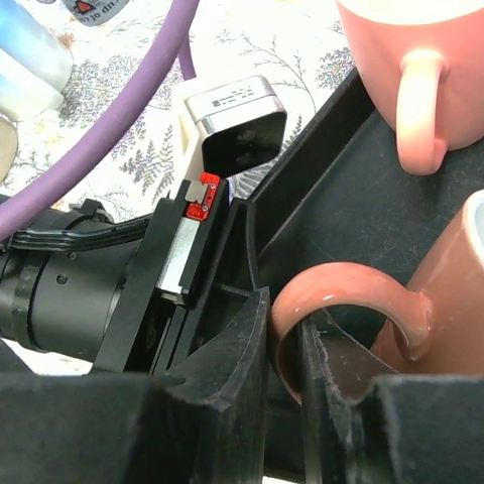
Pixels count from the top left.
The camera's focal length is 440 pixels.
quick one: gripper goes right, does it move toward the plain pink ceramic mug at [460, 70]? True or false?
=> true
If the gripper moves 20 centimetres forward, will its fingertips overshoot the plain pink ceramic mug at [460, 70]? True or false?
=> true
